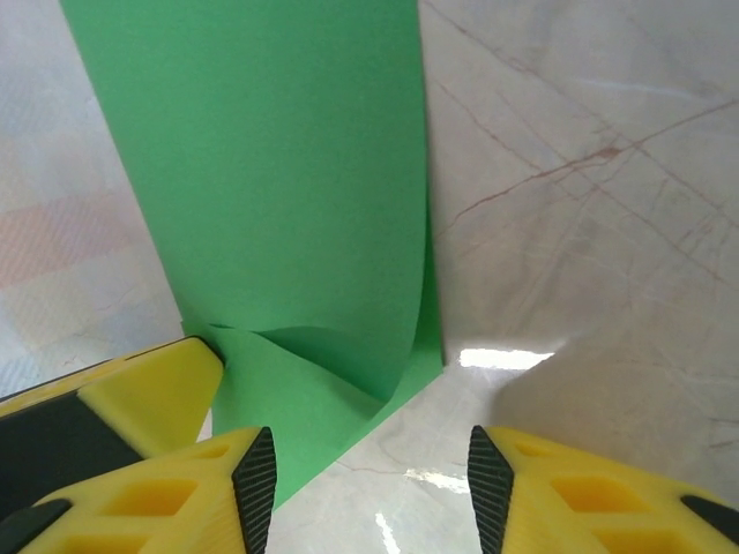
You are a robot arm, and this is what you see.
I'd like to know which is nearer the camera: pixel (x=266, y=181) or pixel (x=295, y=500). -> pixel (x=266, y=181)
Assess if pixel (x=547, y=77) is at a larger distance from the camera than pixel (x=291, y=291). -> no
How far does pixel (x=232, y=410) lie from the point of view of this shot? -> about 15.5cm
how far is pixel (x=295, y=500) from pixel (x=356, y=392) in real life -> about 7.0cm
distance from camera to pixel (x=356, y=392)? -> about 11.5cm
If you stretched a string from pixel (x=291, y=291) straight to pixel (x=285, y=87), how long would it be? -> about 4.8cm
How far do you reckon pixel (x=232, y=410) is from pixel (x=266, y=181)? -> about 8.6cm
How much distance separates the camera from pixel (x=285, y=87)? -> about 9.2cm
